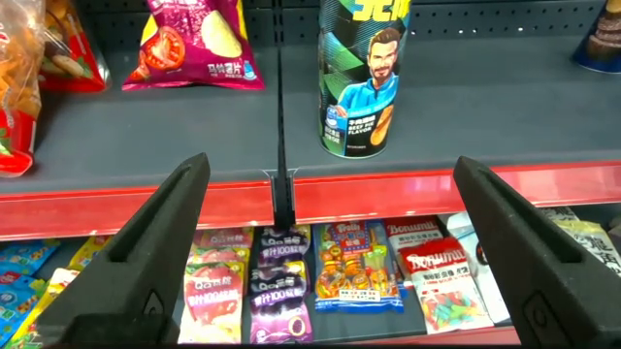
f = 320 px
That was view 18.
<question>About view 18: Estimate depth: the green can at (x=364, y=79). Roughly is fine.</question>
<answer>9 inches</answer>
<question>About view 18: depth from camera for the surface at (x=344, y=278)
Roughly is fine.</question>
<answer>24 inches</answer>
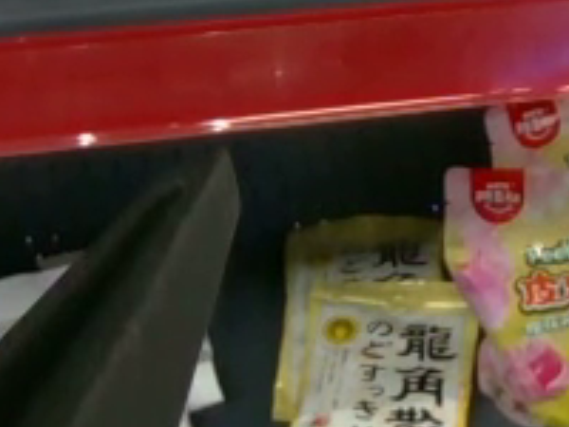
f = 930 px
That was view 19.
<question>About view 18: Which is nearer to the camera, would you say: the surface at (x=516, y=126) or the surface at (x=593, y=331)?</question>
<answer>The surface at (x=593, y=331)</answer>
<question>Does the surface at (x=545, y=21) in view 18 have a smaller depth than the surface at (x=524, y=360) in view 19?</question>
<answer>Yes</answer>
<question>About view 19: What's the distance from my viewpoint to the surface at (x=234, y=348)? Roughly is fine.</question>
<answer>31 inches</answer>
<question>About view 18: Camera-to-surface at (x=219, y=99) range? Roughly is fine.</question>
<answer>14 inches</answer>
